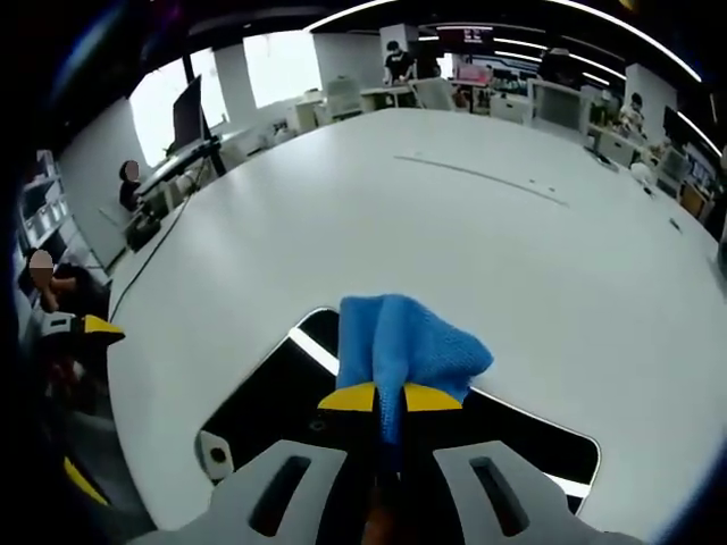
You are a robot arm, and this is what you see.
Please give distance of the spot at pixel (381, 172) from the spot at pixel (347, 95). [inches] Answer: 135.8 inches.
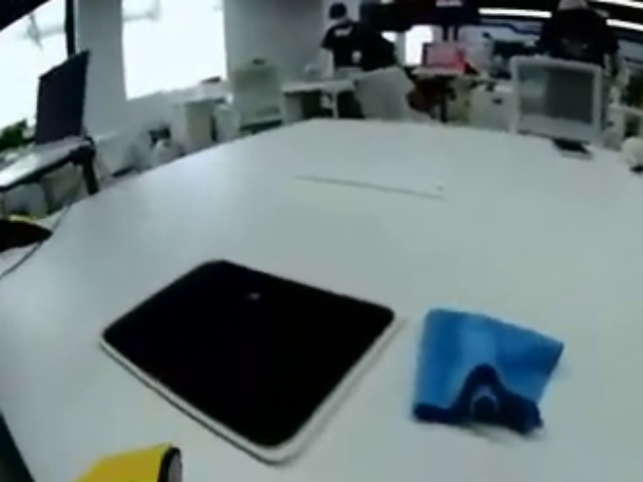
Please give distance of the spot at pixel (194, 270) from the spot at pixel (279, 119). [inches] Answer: 144.7 inches.
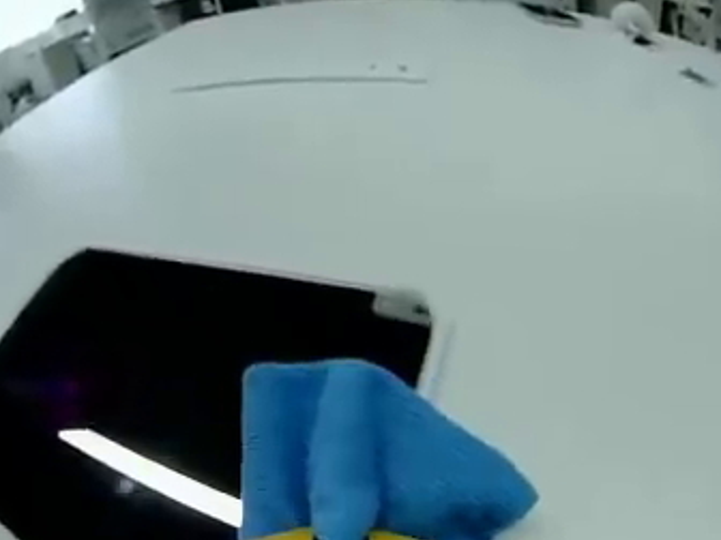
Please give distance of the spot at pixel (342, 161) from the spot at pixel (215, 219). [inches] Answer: 3.6 inches.
